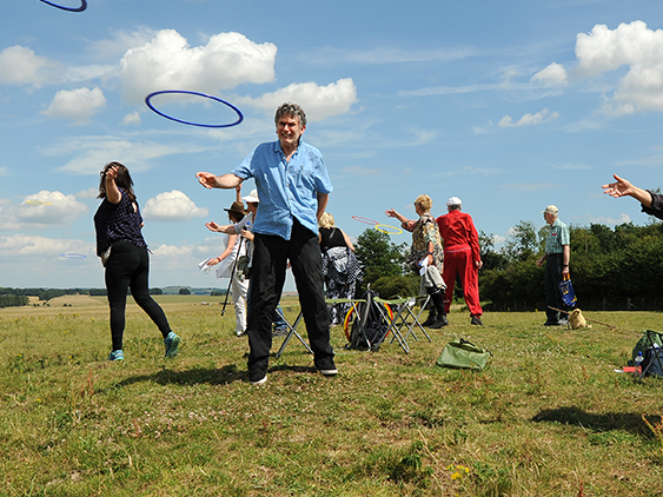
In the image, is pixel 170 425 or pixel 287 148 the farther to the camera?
pixel 287 148

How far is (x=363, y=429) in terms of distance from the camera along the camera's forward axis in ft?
17.5

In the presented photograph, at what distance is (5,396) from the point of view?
273 inches

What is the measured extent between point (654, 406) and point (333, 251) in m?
8.09

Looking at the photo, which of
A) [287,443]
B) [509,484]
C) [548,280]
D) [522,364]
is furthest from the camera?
[548,280]

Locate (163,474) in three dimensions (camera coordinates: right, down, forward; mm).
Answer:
(-1052, 1437, 4561)

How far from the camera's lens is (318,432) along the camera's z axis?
17.3 ft

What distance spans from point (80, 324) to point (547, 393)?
1261cm

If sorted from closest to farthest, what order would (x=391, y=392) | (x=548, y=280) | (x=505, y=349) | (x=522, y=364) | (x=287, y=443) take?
(x=287, y=443), (x=391, y=392), (x=522, y=364), (x=505, y=349), (x=548, y=280)

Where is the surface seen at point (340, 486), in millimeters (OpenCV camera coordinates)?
(69, 1461, 4231)

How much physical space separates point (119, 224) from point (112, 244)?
255 millimetres

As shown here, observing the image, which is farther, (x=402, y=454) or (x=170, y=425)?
(x=170, y=425)

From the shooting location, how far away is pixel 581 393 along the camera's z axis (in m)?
6.47

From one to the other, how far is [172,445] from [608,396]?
4.01m

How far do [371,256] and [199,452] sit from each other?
52557 mm

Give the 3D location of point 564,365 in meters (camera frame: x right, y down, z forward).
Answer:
(2.90, 1.46, 8.17)

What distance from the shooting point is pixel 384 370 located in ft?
24.4

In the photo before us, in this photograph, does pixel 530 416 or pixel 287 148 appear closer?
pixel 530 416

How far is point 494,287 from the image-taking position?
2033 inches

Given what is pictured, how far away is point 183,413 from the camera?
5751mm

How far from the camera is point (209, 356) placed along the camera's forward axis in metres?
8.73

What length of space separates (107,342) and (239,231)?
9.47 feet

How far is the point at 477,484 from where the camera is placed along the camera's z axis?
4.05 metres
